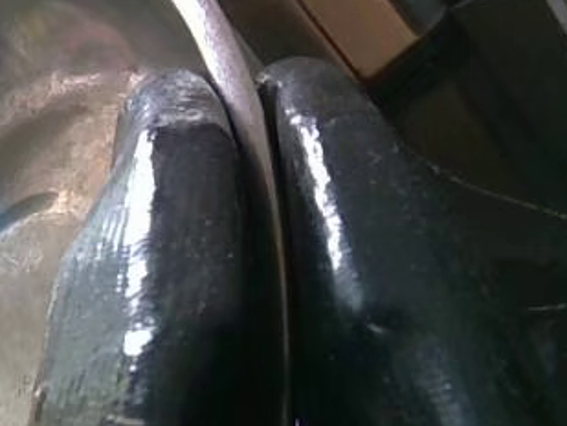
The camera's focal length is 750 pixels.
- Could you estimate how far point (x=432, y=248) is from the camera?
[1] 6.3 centimeters [2] 3.7 centimeters
- [1]
- Camera distance of point (x=329, y=294)?
[1] 6.2 centimeters [2] 3.8 centimeters [3] 2.4 centimeters
- [1]
- If I'm looking through this camera, how far away is point (x=300, y=340)?
[1] 6.8 centimeters [2] 3.1 centimeters
- [1]
- Quick one: depth of point (x=289, y=254)?
[1] 7.2 centimeters [2] 12.3 centimeters
- [1]
- Estimate depth: point (x=15, y=351).
[1] 73.9 centimeters [2] 35.8 centimeters [3] 17.4 centimeters [4] 8.4 centimeters
- [3]
- I'm trying to figure out if point (x=347, y=37) or point (x=28, y=305) is closer to the camera. Which?
[1] point (x=347, y=37) [2] point (x=28, y=305)
- [2]
